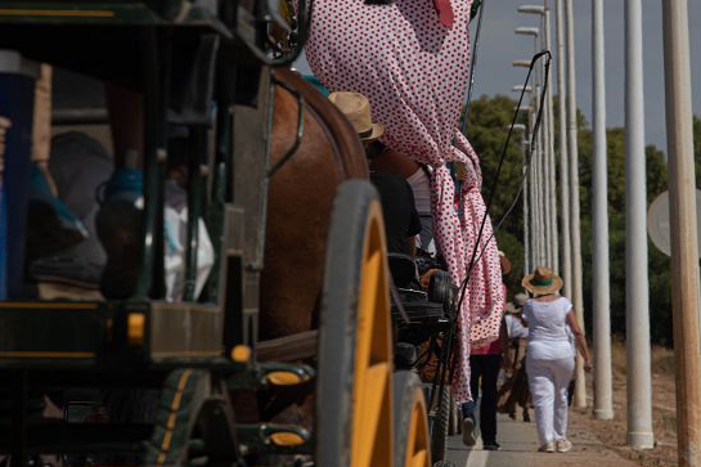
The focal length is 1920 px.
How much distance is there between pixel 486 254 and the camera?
12.7 metres

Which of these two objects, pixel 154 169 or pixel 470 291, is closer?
pixel 154 169

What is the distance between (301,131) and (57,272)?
237 centimetres

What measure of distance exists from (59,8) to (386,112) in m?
5.84

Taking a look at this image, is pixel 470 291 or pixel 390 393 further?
pixel 470 291

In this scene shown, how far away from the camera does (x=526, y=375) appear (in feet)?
74.7

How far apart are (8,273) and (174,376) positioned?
412 millimetres

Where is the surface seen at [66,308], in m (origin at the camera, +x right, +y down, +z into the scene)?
(-0.59, 0.16, 4.04)

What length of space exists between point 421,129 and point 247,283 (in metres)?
5.19

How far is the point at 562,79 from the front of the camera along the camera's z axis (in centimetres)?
4832

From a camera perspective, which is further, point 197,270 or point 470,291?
point 470,291

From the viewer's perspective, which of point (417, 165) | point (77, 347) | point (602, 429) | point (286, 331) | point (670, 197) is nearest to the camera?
point (77, 347)

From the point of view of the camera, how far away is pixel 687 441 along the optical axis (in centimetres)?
1692

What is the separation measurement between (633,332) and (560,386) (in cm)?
240

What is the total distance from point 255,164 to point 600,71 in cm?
3188

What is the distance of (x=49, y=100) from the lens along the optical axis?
14.1 ft

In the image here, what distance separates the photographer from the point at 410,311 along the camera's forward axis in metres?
8.46

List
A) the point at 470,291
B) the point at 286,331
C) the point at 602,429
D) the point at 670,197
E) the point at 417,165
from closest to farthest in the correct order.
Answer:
the point at 286,331, the point at 417,165, the point at 470,291, the point at 670,197, the point at 602,429

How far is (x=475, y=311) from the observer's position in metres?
12.7

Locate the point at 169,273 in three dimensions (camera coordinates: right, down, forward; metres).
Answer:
(-0.40, 0.09, 4.21)

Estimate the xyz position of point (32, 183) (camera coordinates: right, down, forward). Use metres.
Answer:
(-0.70, -0.11, 4.25)

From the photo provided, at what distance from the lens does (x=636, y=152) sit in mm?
25432

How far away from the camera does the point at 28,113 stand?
4.21 metres
